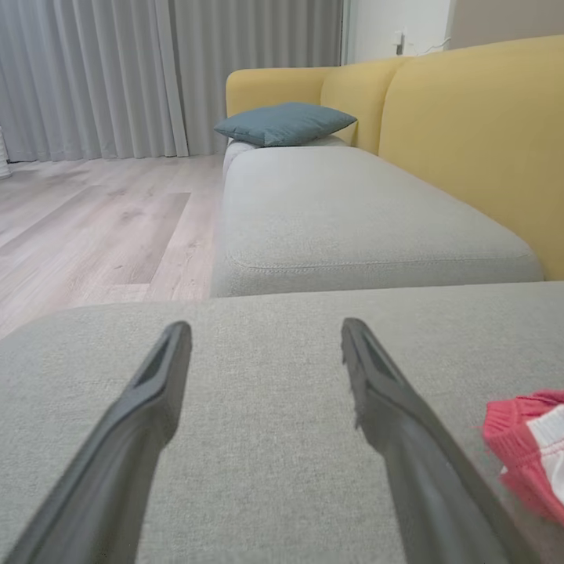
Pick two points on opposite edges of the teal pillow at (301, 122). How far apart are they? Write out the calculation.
Real size ≈ 63.0 cm
Edge pixels: (217, 131), (355, 117)
Size in the image = √((355 - 217)² + (131 - 117)²) = 139 px
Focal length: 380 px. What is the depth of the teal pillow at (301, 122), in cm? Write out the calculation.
Distance = focal length × real size / size in the image = 380 × 63.0 / 139 = 172.2 cm
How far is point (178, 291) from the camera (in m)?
1.228
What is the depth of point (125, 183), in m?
2.635
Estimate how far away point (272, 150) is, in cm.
144.1
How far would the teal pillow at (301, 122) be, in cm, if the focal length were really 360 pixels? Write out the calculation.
Distance = focal length × real size / size in the image = 360 × 63.0 / 139 = 163.2 cm
